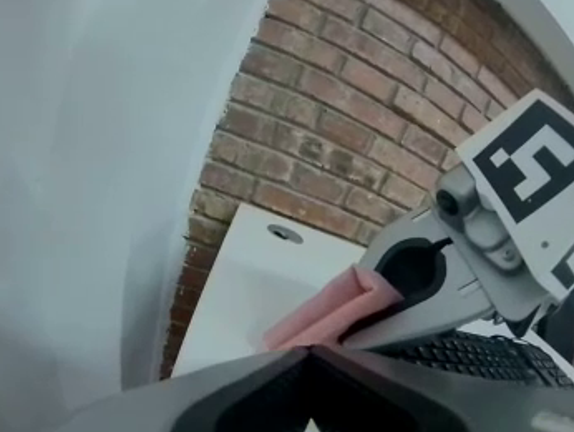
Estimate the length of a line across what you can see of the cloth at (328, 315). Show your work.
True size ≈ 3.2 cm
Opposite edges: (315, 296), (343, 337)
Apparent size = sqrt((343 - 315)^2 + (337 - 296)^2) = 50 px
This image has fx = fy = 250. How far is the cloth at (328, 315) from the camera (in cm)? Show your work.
Depth = focal length * true size / apparent size = 250 * 3.2 / 50 = 16.0 cm
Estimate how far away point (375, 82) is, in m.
0.46
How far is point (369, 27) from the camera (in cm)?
41.6
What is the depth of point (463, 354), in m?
0.23
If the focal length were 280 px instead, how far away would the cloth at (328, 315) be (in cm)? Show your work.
Depth = focal length * true size / apparent size = 280 * 3.2 / 50 = 17.9 cm
